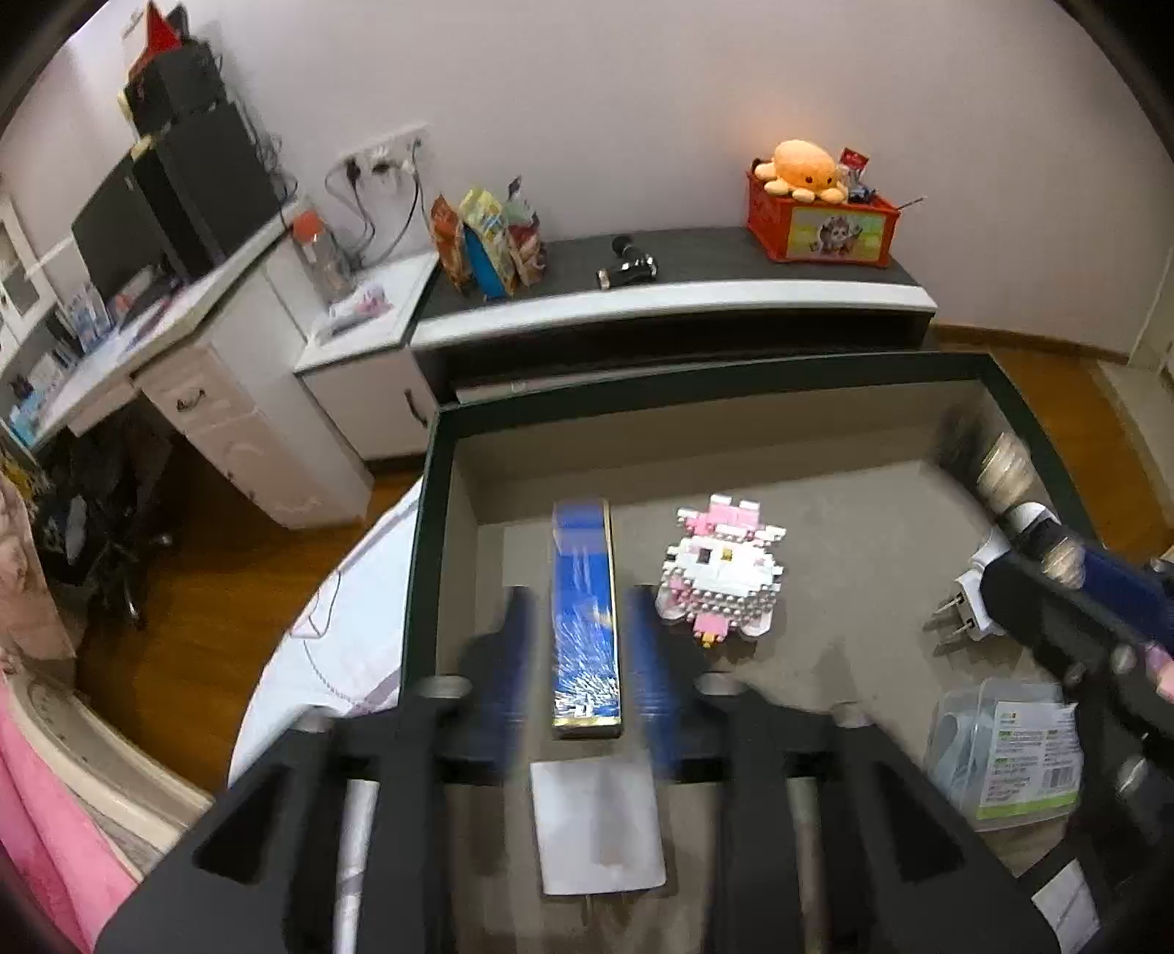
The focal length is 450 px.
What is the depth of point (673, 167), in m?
0.864
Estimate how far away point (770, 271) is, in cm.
83.5
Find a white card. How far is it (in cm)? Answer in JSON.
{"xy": [599, 826], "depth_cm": 11.2}
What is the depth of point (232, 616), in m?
1.013
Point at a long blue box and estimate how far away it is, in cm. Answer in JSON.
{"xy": [585, 617], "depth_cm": 10.8}
